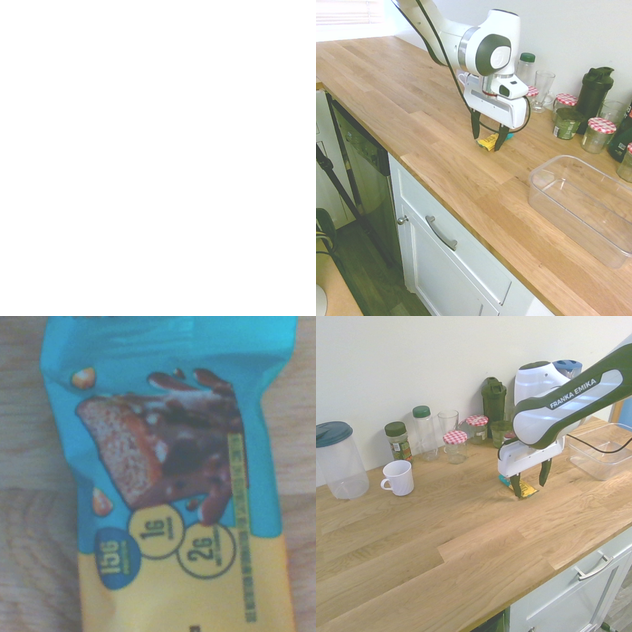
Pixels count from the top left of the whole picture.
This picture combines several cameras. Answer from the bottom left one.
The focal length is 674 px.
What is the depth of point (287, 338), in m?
0.156
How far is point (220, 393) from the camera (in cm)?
15.4
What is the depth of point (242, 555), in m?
0.150
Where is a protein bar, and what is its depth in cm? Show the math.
Position in the image: (179, 573)
Endpoints: (79, 554), (285, 547)
Span in pixels = √((285 − 79)² + (554 − 547)²) = 206 px
Real span ≈ 4.6 cm
Distance = focal length × real span ÷ span in pixels = 674 × 4.6 ÷ 206 = 15.1 cm
